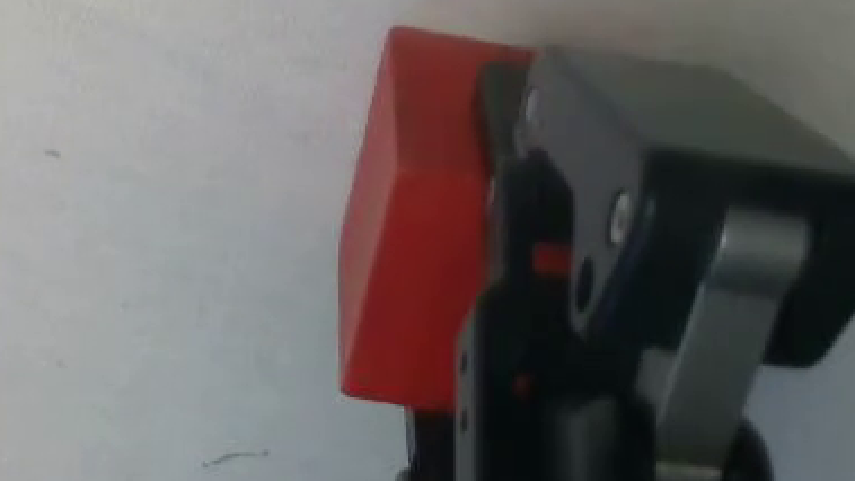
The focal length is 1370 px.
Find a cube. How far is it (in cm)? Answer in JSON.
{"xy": [411, 224], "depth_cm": 22.0}
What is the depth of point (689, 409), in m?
0.145
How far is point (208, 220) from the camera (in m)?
0.280
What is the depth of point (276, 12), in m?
0.250
